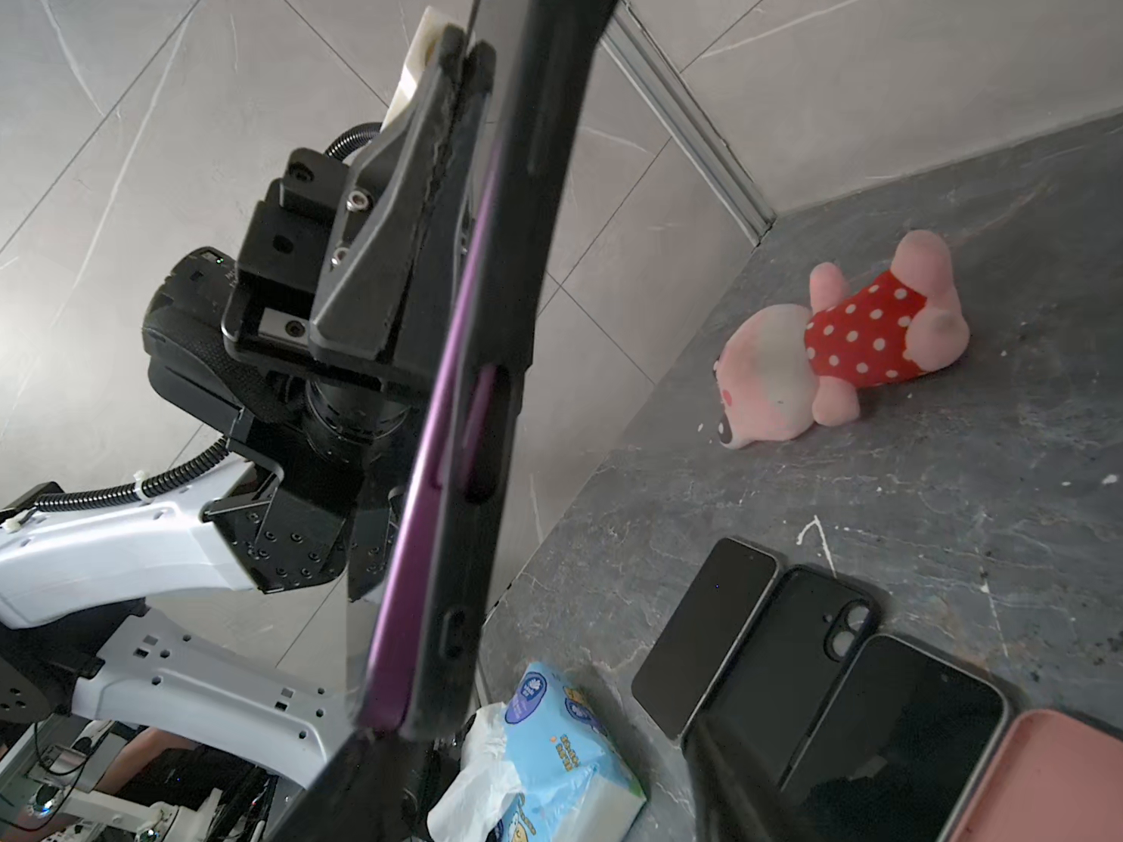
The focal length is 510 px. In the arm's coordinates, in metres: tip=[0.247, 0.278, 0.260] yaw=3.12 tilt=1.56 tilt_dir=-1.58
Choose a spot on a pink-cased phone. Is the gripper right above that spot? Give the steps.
Pink-cased phone: at (1086, 818)
Spot straight below the gripper: (551, 733)
Offset right in the image ≈ 0.060 m
Offset up in the image ≈ 0.056 m (measured in the arm's xy plane; from this camera angle, the point appears below the landing spot)
Image right, in the arm's axes = (cos(yaw), sin(yaw)) = (cos(3.12), sin(3.12)) = (-1.000, 0.022)
Image up, in the arm's axes = (-sin(yaw), cos(yaw)) = (-0.022, -1.000)
Move = offset right * image right + offset up * image up = 0.060 * (-1.000, 0.022) + 0.056 * (-0.022, -1.000) = (-0.061, -0.055) m
Goal = tip + move = (0.247, 0.278) + (-0.061, -0.055) = (0.186, 0.223) m
Distance to move = sqrt((-0.061)^2 + (-0.055)^2) = 0.082 m
Lined up (within 0.02 m)? 0.082 >= 0.02, so no
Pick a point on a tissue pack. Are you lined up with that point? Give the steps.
Tissue pack: at (562, 828)
Spot straight below the gripper: (551, 733)
Offset right in the image ≈ -0.192 m (measured in the arm's xy plane; from this camera angle, the point appears right of the landing spot)
Offset up in the image ≈ 0.127 m (measured in the arm's xy plane; from this camera angle, the point appears below the landing spot)
Image right, in the arm's axes = (cos(yaw), sin(yaw)) = (cos(3.12), sin(3.12)) = (-1.000, 0.022)
Image up, in the arm's axes = (-sin(yaw), cos(yaw)) = (-0.022, -1.000)
Move = offset right * image right + offset up * image up = -0.192 * (-1.000, 0.022) + 0.127 * (-0.022, -1.000) = (0.189, -0.131) m
Goal = tip + move = (0.247, 0.278) + (0.189, -0.131) = (0.436, 0.147) m
Distance to move = sqrt(0.189^2 + (-0.131)^2) = 0.230 m
Lined up (within 0.02 m)? 0.230 >= 0.02, so no
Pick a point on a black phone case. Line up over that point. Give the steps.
Black phone case: at (768, 699)
Spot straight below the gripper: (551, 733)
Offset right in the image ≈ -0.043 m (measured in the arm's xy plane; from this camera angle, the point appears right of the landing spot)
Offset up in the image ≈ 0.161 m
Image right, in the arm's axes = (cos(yaw), sin(yaw)) = (cos(3.12), sin(3.12)) = (-1.000, 0.022)
Image up, in the arm's axes = (-sin(yaw), cos(yaw)) = (-0.022, -1.000)
Move = offset right * image right + offset up * image up = -0.043 * (-1.000, 0.022) + 0.161 * (-0.022, -1.000) = (0.039, -0.162) m
Goal = tip + move = (0.247, 0.278) + (0.039, -0.162) = (0.286, 0.116) m
Distance to move = sqrt(0.039^2 + (-0.162)^2) = 0.167 m
Lined up to begin with (within 0.02 m)? 0.167 >= 0.02, so no
